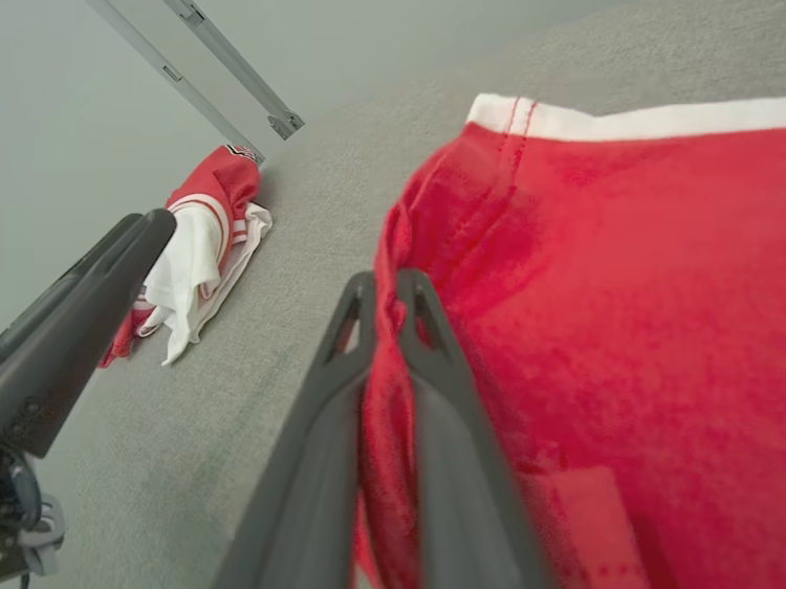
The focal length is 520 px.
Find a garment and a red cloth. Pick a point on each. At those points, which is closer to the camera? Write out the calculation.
Garment: at (198, 268), depth ≈ 34.4 cm
Red cloth: at (222, 184), depth ≈ 41.6 cm
Comparison: 34.4 < 41.6
Closer to the camera: garment
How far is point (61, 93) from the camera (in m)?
0.844
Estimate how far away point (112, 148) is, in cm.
90.0
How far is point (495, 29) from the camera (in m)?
0.695
